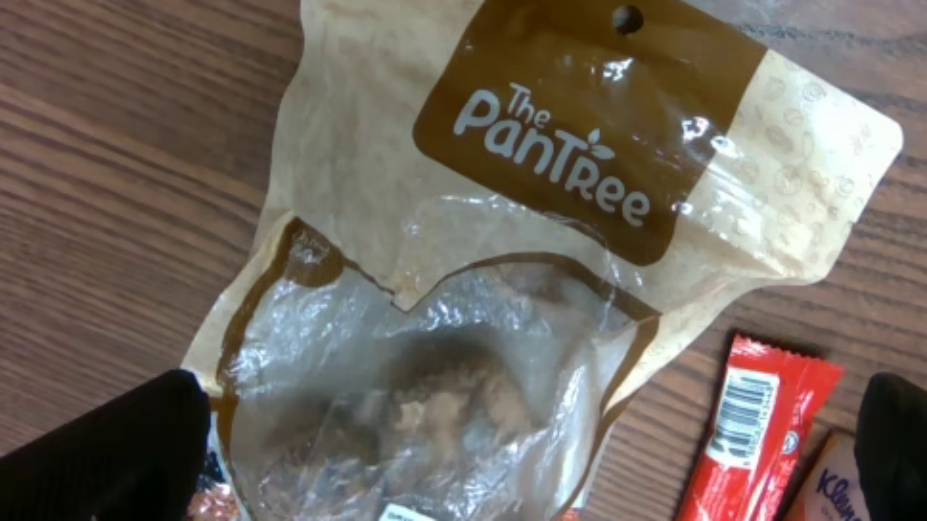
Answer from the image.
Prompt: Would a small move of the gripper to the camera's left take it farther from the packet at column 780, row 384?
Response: yes

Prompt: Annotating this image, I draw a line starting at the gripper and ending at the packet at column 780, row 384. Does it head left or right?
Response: right

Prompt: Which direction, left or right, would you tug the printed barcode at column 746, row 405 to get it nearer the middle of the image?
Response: left

